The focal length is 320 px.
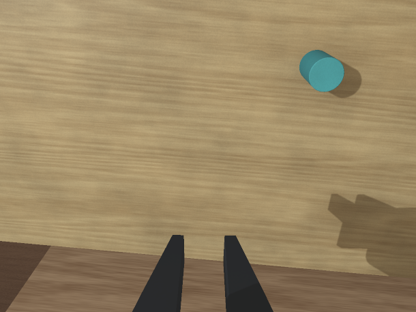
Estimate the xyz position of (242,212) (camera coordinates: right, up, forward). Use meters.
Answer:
(0.032, -0.051, 0.294)

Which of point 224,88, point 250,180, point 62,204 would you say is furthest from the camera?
point 62,204

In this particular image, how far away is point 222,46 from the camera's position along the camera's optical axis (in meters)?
0.229

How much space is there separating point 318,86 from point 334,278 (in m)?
0.642

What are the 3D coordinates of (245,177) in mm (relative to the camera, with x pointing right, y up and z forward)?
(33, -19, 277)

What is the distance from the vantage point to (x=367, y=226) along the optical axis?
0.295 metres

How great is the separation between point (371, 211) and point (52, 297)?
23.95 inches

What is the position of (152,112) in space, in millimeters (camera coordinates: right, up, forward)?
(-44, 35, 254)

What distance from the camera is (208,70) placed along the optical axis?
9.34 inches

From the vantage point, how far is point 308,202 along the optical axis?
286 millimetres

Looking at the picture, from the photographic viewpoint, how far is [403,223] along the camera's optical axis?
291 mm

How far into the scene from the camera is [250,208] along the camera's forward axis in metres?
0.292

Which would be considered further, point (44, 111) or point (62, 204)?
point (62, 204)

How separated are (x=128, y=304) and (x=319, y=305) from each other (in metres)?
0.384

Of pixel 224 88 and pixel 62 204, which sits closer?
pixel 224 88

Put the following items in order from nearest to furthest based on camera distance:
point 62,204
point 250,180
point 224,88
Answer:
point 224,88, point 250,180, point 62,204

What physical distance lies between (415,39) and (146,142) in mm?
210

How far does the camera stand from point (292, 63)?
0.762ft

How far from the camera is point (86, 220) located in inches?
12.09

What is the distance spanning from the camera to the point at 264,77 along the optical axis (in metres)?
0.237

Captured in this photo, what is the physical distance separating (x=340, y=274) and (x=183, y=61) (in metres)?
0.683

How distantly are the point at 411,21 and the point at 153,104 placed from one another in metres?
0.190
